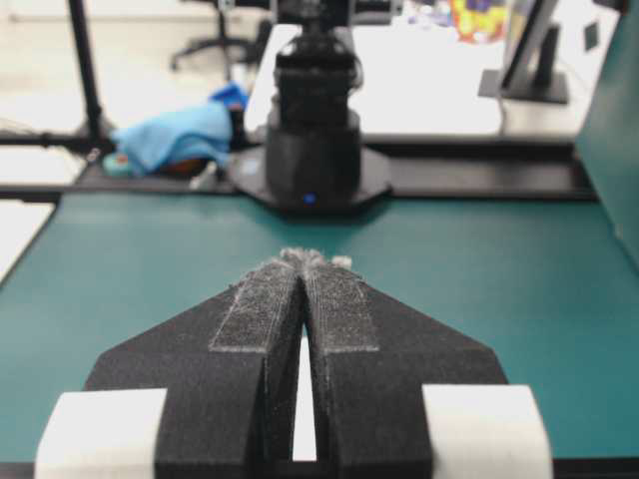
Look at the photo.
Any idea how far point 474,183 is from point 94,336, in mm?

I'd say 538 mm.

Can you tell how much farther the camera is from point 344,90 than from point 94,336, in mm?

Around 138 mm, I think.

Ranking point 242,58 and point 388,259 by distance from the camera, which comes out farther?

Point 242,58 is more distant.

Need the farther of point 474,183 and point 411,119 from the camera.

The farther one is point 411,119.

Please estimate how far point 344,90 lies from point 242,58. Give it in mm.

It comes to 3081 mm.

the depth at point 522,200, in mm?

839 mm from the camera.

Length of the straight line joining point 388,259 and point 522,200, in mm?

246 mm or so.

